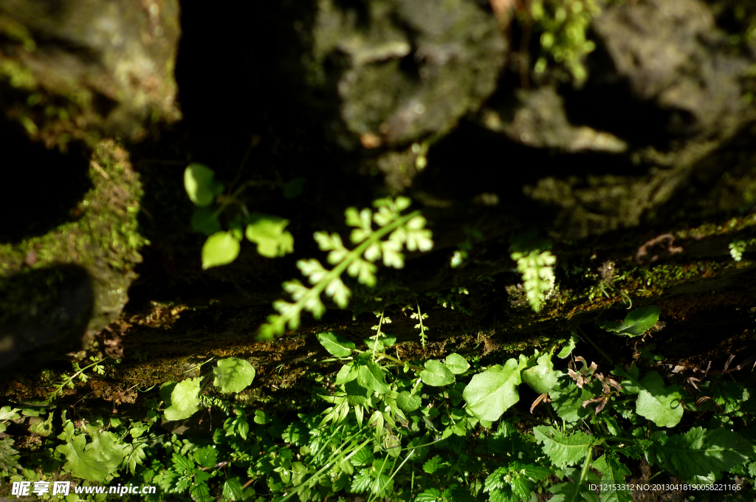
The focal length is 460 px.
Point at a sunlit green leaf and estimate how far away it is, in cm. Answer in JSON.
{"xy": [494, 390], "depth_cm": 23.4}
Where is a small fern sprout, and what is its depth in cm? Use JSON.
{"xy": [351, 260], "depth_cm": 14.4}
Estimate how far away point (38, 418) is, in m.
0.313
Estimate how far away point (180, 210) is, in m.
0.153
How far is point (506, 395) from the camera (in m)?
0.233
